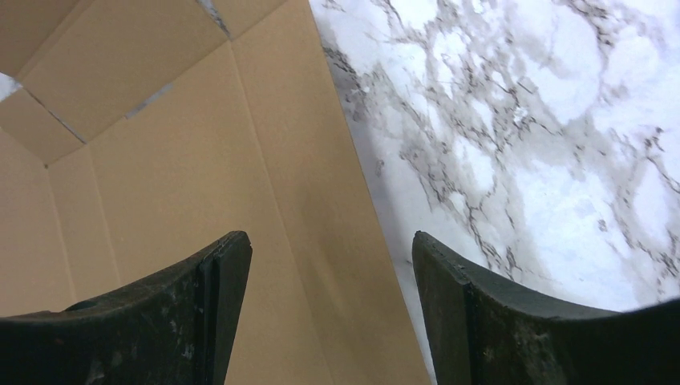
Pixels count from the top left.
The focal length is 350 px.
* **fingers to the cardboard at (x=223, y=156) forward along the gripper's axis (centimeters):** 8.9
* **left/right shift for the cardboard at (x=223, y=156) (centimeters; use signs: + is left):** 7.5
